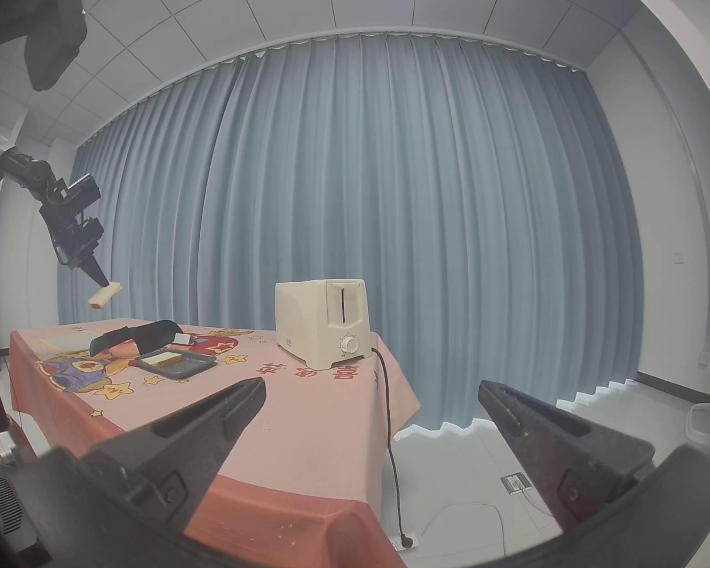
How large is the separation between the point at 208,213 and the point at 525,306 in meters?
2.030

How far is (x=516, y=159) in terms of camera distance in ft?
3.644

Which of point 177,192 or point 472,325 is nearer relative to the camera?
point 472,325

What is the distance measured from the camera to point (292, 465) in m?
0.163

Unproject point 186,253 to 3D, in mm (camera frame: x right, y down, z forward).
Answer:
(-1128, -192, 1324)

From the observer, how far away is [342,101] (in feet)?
4.119

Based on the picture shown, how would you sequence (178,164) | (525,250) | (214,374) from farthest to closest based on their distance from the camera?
(178,164), (525,250), (214,374)

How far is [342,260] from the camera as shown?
48.40 inches

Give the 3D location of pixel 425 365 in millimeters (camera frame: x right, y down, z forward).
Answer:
(385, 457, 1191)

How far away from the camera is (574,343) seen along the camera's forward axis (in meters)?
1.077

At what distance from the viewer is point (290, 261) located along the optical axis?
123.0 cm

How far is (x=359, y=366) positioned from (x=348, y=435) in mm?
197

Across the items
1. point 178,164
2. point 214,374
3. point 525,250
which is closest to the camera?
point 214,374

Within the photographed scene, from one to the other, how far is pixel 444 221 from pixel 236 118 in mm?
1623

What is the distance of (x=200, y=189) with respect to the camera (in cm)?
129.5

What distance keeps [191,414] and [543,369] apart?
1.688 m

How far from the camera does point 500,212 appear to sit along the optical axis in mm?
1128

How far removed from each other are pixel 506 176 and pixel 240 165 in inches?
66.72

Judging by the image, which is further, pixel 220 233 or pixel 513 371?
pixel 220 233

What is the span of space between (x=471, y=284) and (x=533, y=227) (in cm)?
55.9

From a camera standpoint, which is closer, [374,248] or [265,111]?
[374,248]

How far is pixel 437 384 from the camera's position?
46.08 inches

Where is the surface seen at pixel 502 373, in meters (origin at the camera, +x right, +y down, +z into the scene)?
(0.857, 0.539, 1.130)
